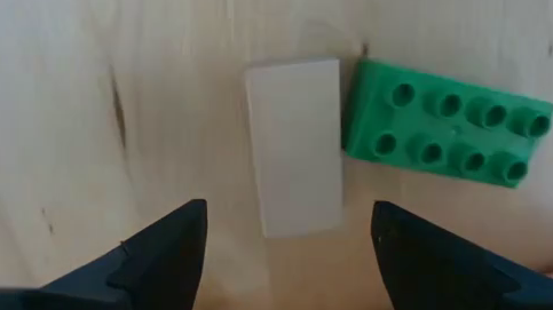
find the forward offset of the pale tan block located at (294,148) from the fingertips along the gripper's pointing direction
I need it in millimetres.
Roughly 59 millimetres.
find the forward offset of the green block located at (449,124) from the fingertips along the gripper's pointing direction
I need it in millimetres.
Roughly 50 millimetres.
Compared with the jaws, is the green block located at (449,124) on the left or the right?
Right.
